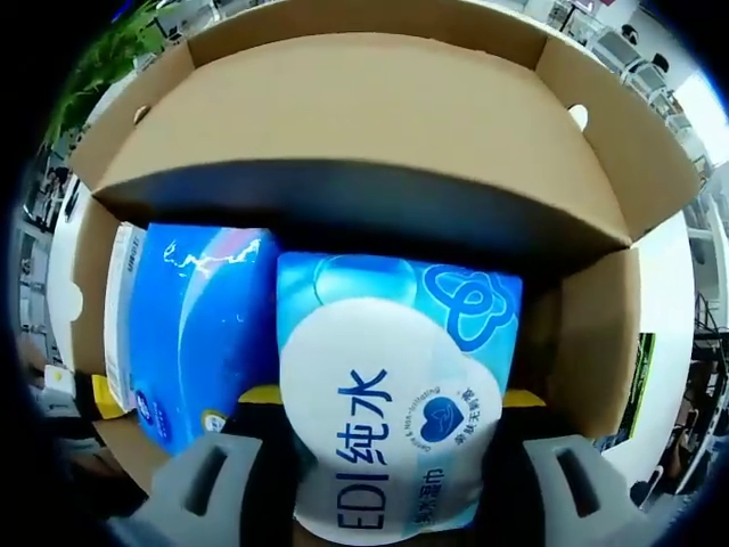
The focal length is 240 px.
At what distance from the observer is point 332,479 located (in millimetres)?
66

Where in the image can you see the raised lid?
[365,114]

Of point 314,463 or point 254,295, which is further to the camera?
point 254,295

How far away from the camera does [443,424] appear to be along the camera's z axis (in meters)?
0.070

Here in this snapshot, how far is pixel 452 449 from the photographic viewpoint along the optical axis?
7.0cm

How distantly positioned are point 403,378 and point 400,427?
1.8 centimetres

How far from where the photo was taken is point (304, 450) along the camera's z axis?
6.6 cm

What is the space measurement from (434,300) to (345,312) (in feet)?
0.094

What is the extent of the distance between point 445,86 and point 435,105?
16mm

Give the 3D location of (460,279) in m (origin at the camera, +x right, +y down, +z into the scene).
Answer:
(0.027, 0.000, 0.078)

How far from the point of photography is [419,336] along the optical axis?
7.2cm

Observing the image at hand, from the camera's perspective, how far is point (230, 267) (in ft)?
0.285

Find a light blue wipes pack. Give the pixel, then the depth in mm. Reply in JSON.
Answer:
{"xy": [393, 410], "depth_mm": 69}

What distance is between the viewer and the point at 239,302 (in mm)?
86

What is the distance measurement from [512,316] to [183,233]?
148 millimetres

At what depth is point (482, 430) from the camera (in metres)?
0.071

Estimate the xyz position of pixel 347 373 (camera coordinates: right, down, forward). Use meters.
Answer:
(-0.010, 0.029, 0.070)
